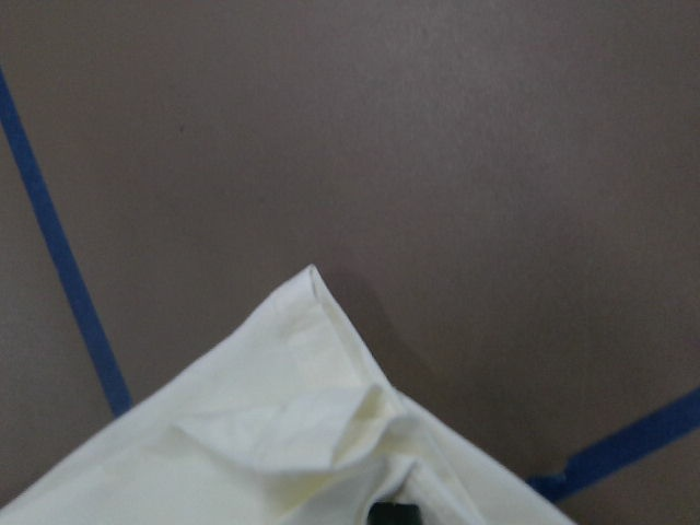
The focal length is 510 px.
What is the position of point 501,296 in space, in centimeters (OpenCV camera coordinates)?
(5.3, 1.3, 17.8)

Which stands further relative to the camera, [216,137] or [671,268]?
[216,137]

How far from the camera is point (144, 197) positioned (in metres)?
0.220

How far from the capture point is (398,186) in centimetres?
19.4

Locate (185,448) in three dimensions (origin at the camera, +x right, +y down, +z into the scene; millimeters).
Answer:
(-61, 69, 186)

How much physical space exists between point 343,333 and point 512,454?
0.070 m

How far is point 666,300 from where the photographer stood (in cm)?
16.5

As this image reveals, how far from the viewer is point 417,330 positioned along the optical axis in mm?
183

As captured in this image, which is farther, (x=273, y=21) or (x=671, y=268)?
(x=273, y=21)

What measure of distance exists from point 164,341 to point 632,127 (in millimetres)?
194

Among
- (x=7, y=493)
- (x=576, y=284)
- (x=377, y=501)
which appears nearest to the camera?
(x=377, y=501)

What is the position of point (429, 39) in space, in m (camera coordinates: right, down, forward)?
(0.031, -0.088, 0.201)

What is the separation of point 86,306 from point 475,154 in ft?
0.568

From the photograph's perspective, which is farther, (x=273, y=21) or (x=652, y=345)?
(x=273, y=21)

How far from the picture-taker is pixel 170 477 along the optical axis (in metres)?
0.183

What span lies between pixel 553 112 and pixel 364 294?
96 millimetres

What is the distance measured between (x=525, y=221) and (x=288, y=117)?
104mm

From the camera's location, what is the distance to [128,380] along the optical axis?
0.679 ft

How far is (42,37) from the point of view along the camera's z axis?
0.820 ft

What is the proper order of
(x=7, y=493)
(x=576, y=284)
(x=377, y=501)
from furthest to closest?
(x=7, y=493) → (x=576, y=284) → (x=377, y=501)

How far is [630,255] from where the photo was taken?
0.170 meters

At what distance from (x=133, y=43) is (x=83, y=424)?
0.564ft

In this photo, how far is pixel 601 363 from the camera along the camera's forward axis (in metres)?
0.167
